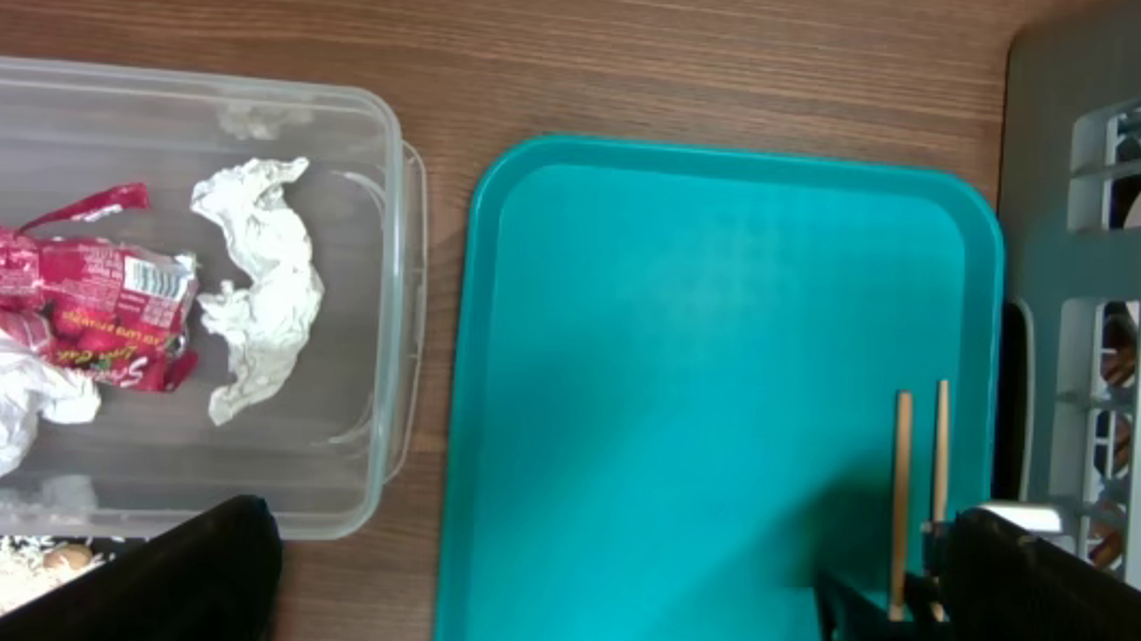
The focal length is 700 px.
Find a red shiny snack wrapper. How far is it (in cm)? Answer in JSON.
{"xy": [87, 297], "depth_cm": 34.7}
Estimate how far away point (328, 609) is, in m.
0.379
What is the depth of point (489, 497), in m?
0.387
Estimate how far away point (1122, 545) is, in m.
0.331
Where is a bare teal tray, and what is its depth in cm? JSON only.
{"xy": [720, 293], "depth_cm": 40.1}
